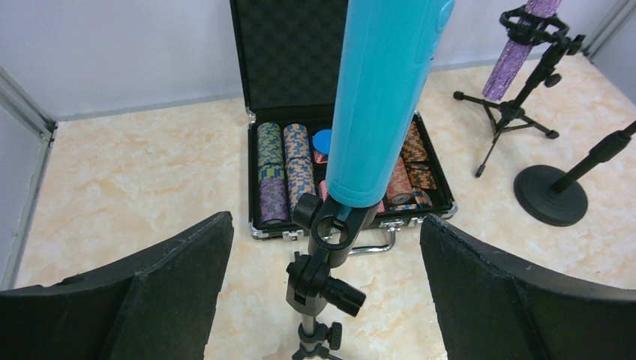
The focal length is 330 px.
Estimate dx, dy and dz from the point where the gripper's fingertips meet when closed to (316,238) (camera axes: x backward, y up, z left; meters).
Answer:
(-0.002, -0.008, 0.003)

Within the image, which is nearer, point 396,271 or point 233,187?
point 396,271

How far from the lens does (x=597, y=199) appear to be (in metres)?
0.527

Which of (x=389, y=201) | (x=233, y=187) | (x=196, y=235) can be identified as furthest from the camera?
(x=233, y=187)

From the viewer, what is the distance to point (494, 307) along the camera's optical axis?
82 millimetres

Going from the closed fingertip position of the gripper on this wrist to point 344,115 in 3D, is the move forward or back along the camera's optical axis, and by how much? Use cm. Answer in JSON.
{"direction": "back", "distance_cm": 2.1}

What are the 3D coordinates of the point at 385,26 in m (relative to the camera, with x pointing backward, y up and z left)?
(-0.099, 0.047, -0.019)

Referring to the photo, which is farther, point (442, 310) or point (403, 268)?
point (403, 268)

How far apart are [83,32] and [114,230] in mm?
307

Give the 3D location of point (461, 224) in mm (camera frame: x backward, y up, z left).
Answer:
(-495, -68, -212)

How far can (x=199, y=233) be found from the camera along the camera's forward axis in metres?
0.115

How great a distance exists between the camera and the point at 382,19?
0.322 feet

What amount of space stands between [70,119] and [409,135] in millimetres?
616

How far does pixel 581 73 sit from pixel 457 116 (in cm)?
34.2

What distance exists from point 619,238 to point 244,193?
22.96 inches

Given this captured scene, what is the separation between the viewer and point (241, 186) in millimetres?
519

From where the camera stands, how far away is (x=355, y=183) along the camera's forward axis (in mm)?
149

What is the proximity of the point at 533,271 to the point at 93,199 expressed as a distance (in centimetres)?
58.3

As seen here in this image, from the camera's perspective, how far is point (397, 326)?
414mm

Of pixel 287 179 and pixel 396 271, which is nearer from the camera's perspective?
pixel 396 271

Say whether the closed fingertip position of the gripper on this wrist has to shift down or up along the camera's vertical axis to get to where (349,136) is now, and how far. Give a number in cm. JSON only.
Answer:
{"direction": "up", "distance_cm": 3.7}

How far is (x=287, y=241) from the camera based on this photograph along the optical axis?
0.472 metres

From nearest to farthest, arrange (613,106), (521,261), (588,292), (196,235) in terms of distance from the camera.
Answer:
(588,292) < (521,261) < (196,235) < (613,106)

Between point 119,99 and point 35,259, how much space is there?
304 millimetres

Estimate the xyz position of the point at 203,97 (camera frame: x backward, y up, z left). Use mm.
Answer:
(-636, 163, 235)

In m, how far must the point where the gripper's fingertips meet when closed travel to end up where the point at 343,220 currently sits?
0.016

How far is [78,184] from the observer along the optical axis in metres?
0.509
